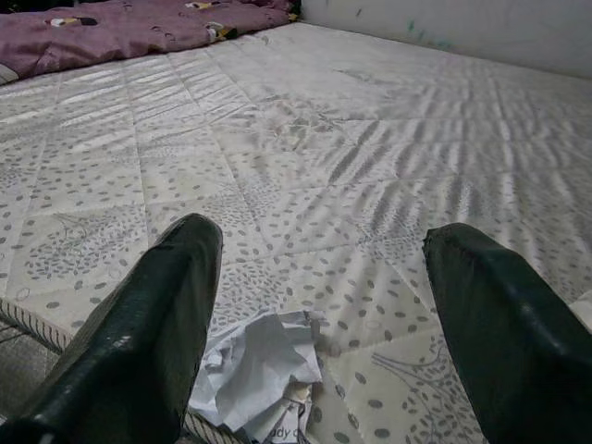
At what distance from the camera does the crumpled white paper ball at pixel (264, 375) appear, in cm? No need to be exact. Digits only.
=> 20
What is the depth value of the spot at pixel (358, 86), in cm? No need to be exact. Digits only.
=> 76
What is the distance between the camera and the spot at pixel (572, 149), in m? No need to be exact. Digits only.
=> 0.62
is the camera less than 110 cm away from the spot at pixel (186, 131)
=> yes
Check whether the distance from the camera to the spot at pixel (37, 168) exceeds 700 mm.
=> no
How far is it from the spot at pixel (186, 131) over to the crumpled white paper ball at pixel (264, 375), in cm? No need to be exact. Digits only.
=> 38
